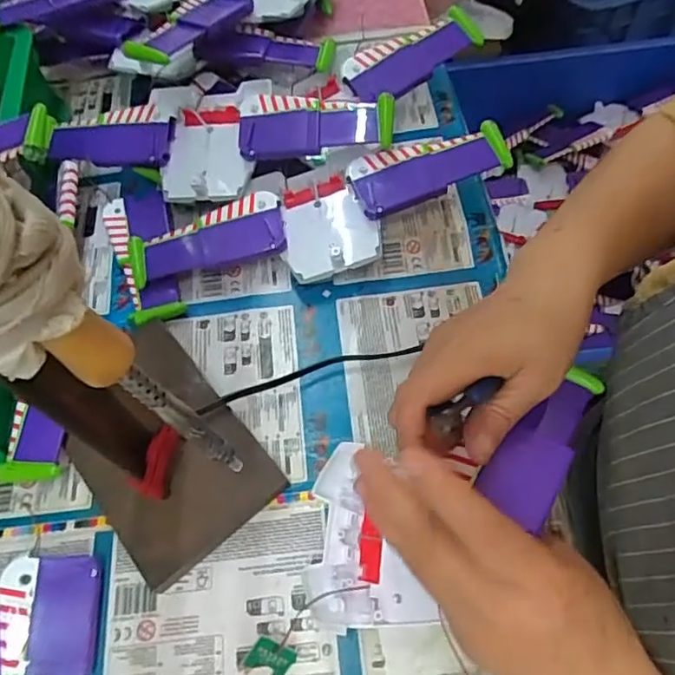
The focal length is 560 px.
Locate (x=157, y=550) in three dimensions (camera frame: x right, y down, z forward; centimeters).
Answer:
(-10.9, 12.8, 33.9)

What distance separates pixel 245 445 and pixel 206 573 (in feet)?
0.262

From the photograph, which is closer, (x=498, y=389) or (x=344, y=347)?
(x=498, y=389)

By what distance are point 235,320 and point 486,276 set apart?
192 mm

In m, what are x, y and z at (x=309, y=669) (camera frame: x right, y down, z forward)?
(-0.016, 0.187, 0.317)

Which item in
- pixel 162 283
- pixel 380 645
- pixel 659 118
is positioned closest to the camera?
pixel 380 645

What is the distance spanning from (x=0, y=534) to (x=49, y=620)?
0.240 ft

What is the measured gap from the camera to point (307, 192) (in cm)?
44.4

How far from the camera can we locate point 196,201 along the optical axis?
440 mm

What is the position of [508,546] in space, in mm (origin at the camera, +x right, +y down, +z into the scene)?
(67, 82, 221)

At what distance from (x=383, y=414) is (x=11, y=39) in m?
0.424

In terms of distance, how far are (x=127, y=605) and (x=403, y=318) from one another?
0.261 m

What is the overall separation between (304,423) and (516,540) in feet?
0.621

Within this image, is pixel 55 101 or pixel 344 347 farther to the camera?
pixel 55 101

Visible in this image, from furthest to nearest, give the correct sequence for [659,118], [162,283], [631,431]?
[162,283], [659,118], [631,431]

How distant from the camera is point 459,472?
10.40 inches

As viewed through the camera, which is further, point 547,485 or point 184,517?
point 184,517

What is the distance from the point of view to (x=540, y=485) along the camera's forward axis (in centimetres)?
26.2

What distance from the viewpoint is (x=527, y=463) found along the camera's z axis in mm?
269

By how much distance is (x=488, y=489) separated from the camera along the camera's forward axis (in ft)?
0.857

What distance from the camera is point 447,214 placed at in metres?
0.447

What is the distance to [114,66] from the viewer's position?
18.65 inches

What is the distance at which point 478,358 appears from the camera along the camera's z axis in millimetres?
265
